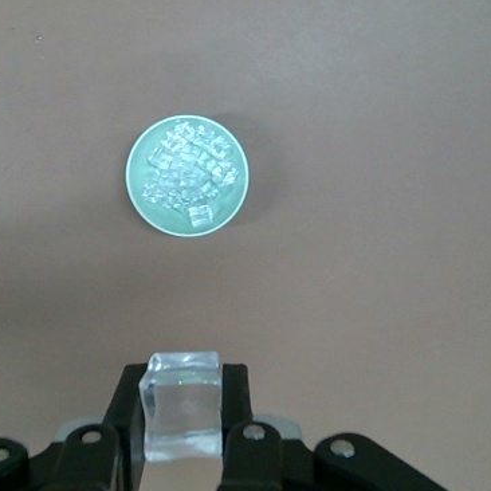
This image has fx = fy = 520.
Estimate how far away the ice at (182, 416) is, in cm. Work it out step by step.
Real size ≈ 2.9 cm
Edge pixels: (178, 353), (185, 457)
Size in pixels = √((185 - 178)² + (457 - 353)²) = 104 px
Depth = focal length × real size / size in pixels = 520 × 2.9 / 104 = 14.5 cm
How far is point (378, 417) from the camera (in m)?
0.67
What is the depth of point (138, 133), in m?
0.61
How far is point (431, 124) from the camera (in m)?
0.60
